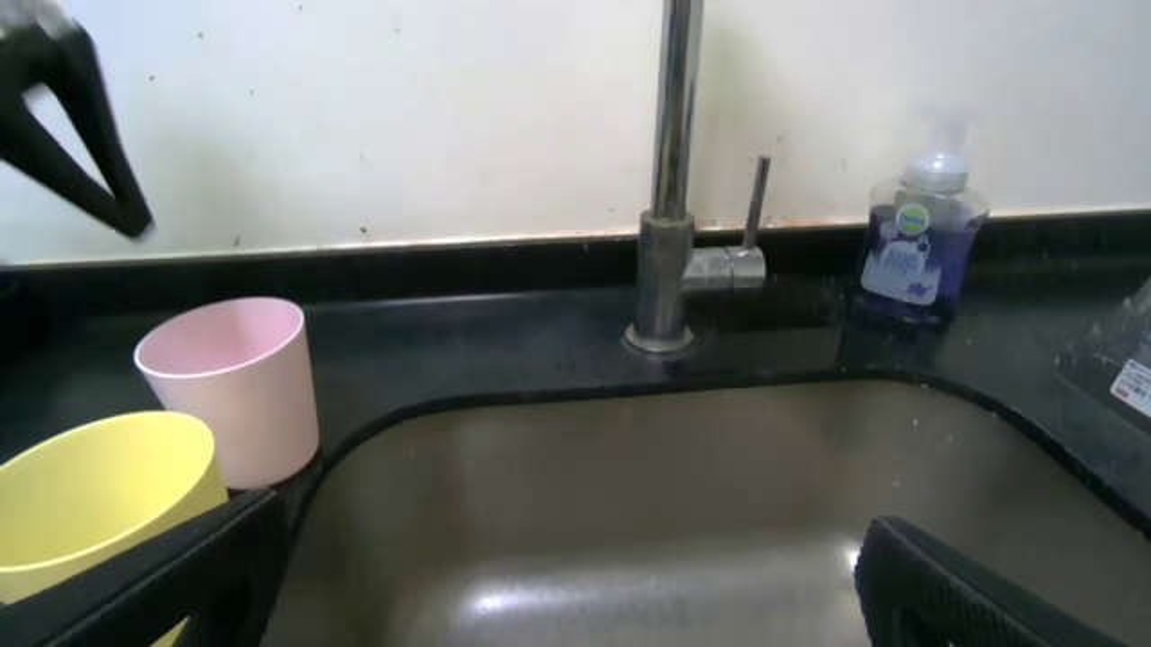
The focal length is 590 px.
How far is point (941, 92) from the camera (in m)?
0.49
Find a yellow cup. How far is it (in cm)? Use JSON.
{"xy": [117, 478], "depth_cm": 23.6}
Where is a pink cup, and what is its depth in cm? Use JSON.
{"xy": [249, 333], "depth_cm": 33.1}
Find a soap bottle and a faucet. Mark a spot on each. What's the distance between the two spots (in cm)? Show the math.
Soap bottle: pixel (928, 214), depth ≈ 44.5 cm
Faucet: pixel (686, 270), depth ≈ 41.5 cm
Gap in the image plane ≈ 19.6 cm
Depth gap = 44.5 - 41.5 = 3.0 cm
Distance = sqrt(gap in the image plane^2 + depth gap^2) = sqrt(19.6^2 + 3.0^2) = 19.8 cm
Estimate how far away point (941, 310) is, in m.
0.47
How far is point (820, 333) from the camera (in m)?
0.46
